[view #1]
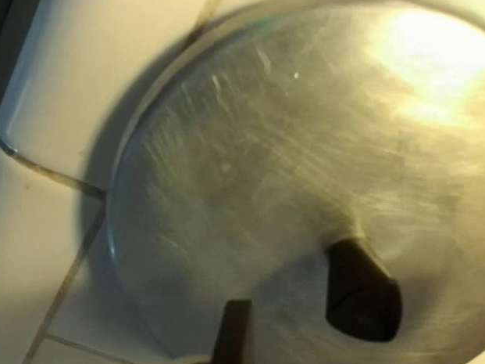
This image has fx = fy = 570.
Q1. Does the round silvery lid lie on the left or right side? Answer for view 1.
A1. right

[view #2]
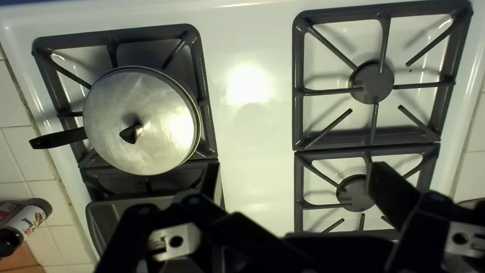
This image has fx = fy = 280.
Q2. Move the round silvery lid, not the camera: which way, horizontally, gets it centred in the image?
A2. right

